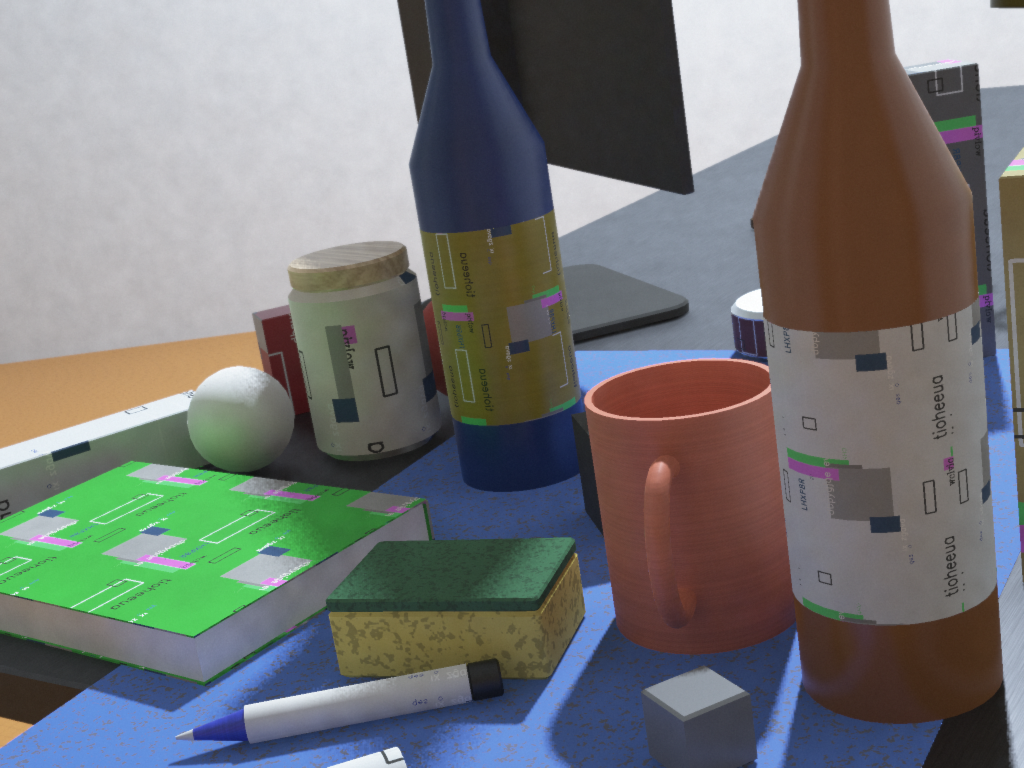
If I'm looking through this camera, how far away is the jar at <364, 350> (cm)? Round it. 90
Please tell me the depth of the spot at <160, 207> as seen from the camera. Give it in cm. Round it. 425
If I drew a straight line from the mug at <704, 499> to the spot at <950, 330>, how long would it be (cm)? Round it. 13
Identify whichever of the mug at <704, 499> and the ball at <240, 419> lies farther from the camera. ball
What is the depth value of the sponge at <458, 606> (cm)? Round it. 62
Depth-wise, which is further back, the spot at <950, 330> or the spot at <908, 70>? spot at <908, 70>
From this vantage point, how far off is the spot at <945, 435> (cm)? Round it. 51
